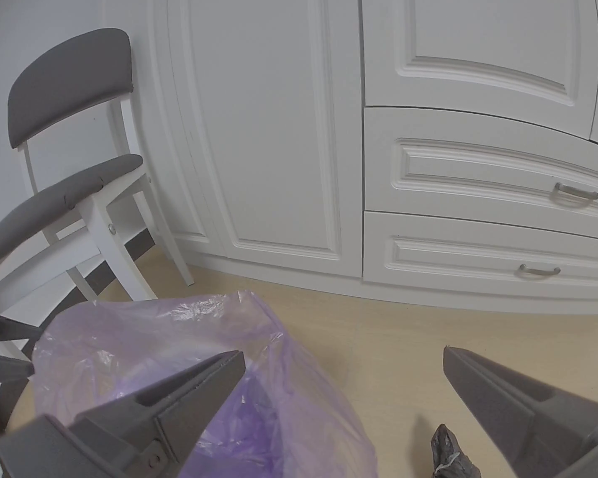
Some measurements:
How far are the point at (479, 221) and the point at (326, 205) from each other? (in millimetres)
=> 294
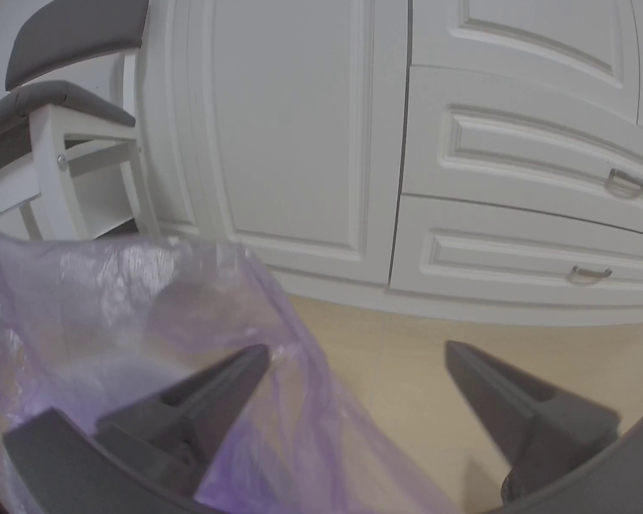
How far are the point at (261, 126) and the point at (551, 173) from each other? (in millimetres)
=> 460
